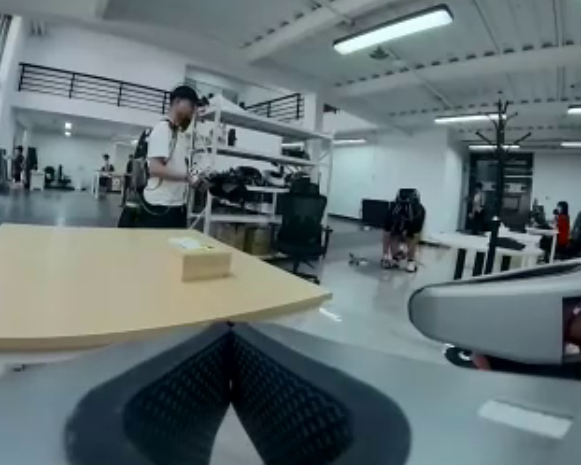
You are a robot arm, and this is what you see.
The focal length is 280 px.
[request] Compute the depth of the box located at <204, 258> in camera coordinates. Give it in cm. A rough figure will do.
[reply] 76 centimetres
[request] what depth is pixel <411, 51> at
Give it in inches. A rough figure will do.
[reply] 117 inches
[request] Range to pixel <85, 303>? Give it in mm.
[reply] 505 millimetres
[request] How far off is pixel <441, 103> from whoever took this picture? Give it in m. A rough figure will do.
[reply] 4.62 metres
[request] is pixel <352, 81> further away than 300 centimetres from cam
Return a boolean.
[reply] true
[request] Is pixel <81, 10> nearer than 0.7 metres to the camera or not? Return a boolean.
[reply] false
